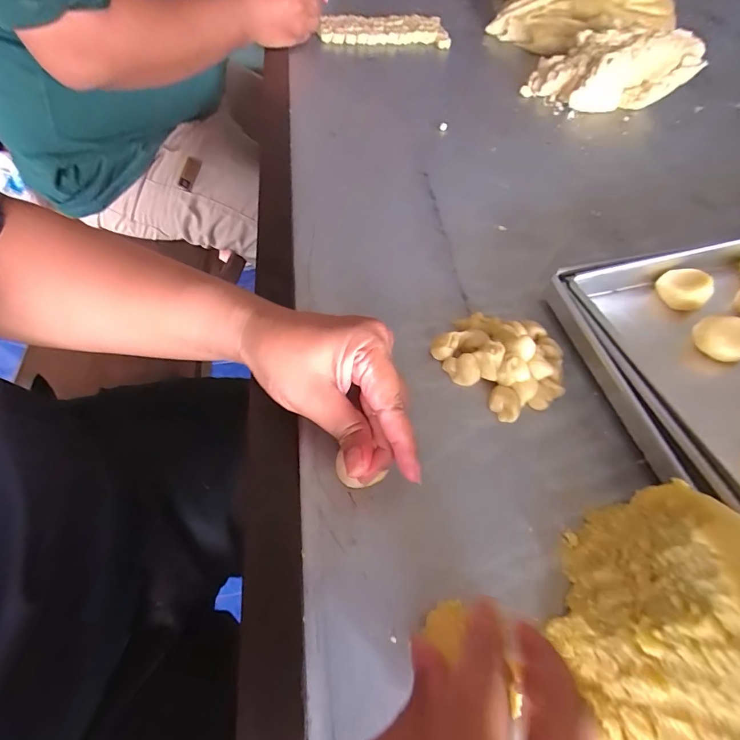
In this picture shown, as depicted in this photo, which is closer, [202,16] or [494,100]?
[202,16]

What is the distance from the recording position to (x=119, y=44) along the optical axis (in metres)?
0.443

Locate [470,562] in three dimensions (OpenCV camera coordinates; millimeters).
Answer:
(64, 123, 257)

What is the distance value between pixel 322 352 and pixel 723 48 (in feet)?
3.338

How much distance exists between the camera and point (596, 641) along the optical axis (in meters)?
0.220

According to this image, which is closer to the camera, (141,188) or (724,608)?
(724,608)

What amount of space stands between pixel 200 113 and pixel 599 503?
2.553ft

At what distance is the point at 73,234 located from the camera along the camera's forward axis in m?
0.296

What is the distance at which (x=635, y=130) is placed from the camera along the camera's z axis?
56.2 centimetres

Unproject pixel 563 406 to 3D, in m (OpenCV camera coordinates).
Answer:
(0.153, 0.029, 0.318)

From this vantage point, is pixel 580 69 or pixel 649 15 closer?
pixel 580 69

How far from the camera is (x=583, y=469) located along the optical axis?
29.0 centimetres

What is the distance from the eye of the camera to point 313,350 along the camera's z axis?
0.239 metres

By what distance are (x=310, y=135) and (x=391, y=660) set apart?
0.545 metres

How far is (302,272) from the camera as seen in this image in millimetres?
391

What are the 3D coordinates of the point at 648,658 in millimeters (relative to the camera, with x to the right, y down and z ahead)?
(131, 136, 189)

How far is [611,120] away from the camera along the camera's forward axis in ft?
1.843

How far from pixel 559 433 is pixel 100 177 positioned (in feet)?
2.344

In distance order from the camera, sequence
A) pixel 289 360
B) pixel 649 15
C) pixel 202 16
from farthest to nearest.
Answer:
pixel 649 15
pixel 202 16
pixel 289 360

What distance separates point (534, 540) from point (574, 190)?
0.394 metres

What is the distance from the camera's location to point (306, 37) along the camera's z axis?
0.607m

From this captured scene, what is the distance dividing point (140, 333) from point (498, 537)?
280 mm

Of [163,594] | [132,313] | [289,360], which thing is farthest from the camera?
[163,594]
